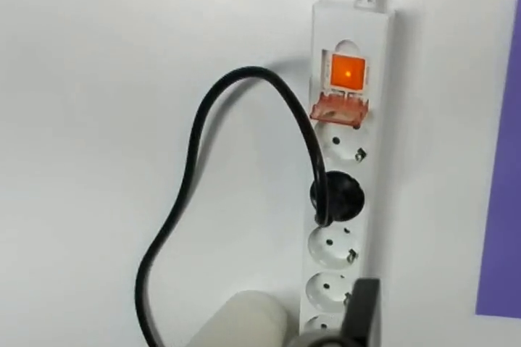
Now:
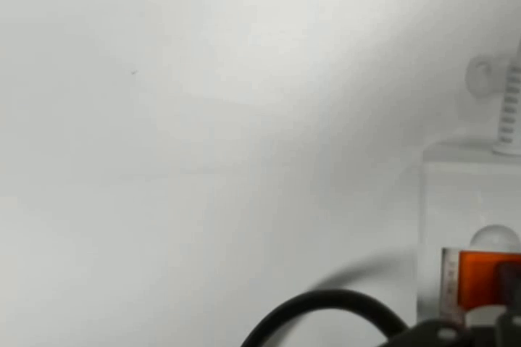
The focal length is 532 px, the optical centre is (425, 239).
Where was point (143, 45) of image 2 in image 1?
out of view
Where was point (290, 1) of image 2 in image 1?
out of view
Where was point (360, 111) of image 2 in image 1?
out of view
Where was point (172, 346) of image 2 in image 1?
[170, 86]
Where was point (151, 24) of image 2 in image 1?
out of view
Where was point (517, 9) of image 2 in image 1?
out of view
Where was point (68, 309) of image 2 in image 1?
[108, 57]
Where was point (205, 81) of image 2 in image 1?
out of view
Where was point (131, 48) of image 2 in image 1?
out of view
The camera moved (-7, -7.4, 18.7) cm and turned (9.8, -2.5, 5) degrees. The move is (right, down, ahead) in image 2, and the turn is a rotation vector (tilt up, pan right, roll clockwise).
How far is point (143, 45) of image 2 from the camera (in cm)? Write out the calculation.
Match in image 1: out of view, so can't triangulate
Depth by eye ≈ 18.6 cm
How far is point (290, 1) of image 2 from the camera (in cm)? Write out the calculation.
Match in image 1: out of view, so can't triangulate
Depth by eye ≈ 17.9 cm
